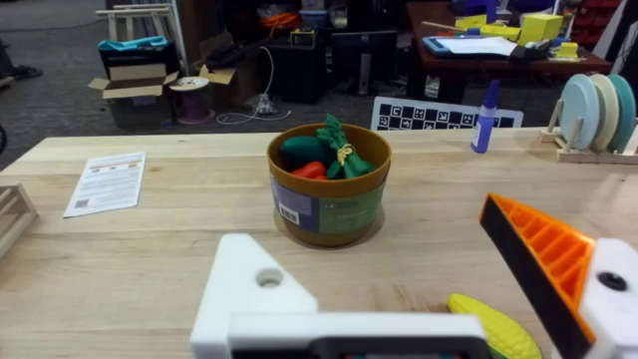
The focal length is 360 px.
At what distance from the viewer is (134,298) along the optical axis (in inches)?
14.22

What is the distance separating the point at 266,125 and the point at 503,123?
1.779m

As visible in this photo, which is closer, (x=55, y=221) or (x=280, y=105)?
(x=55, y=221)

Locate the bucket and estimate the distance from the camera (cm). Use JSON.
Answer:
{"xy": [329, 194], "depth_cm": 37.5}

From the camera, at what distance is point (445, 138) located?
64.9 centimetres

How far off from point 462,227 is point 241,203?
28.6 cm

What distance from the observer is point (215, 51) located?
10.431ft

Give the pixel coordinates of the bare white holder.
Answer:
(255, 289)

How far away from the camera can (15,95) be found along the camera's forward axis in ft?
11.416

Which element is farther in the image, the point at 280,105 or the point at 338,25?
the point at 338,25

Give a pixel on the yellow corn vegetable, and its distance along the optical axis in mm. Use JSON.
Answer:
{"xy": [493, 323], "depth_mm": 296}

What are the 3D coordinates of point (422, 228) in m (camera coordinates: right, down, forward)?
(0.130, 0.056, 0.446)

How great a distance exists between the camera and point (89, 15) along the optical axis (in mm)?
4838

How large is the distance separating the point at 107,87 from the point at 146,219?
285.4 centimetres

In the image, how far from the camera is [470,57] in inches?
55.30

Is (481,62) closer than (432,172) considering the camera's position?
No

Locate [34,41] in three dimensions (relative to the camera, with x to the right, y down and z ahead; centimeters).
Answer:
(-390.6, -196.4, 502.9)

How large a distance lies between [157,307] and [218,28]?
376.7 centimetres

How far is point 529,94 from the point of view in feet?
10.545

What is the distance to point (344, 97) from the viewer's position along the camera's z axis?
3309mm
